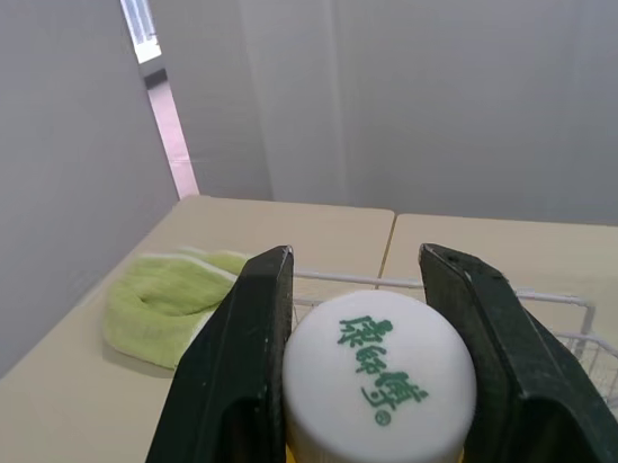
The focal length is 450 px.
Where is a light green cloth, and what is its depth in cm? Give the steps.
Pixel: (159, 305)
Opposite edges: (124, 353), (195, 252)
Apparent size = sqrt((195 - 124)^2 + (353 - 252)^2) = 123 px
Real size ≈ 13.5 cm
Depth = focal length * real size / apparent size = 450 * 13.5 / 123 = 49.4 cm
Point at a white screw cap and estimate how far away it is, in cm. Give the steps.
Pixel: (379, 382)
Opposite edges: (284, 388), (475, 388)
Apparent size = 475 - 284 = 191 px
Real size ≈ 2.9 cm
Depth = focal length * real size / apparent size = 450 * 2.9 / 191 = 6.8 cm
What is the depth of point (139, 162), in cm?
90.4
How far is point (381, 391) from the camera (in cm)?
6.6
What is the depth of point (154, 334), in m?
0.464
